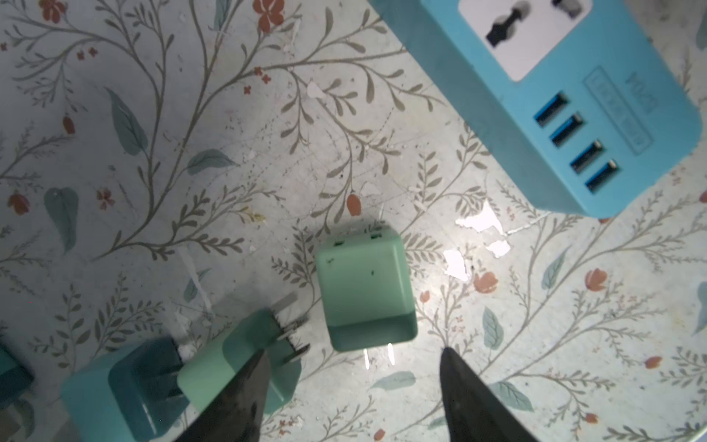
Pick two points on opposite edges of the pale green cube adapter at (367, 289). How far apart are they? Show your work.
Physical size ≈ 4.0 cm
Edges: (321, 297), (410, 282)
Size in the image = sqrt((410 - 321)^2 + (297 - 282)^2) = 90 px
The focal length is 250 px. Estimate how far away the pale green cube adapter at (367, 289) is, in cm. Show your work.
Depth = focal length * physical size / size in the image = 250 * 4.0 / 90 = 11.1 cm
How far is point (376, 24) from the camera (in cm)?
11.6
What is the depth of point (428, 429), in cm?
14.8
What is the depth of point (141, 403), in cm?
12.2
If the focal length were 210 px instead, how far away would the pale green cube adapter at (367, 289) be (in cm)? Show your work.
Depth = focal length * physical size / size in the image = 210 * 4.0 / 90 = 9.3 cm
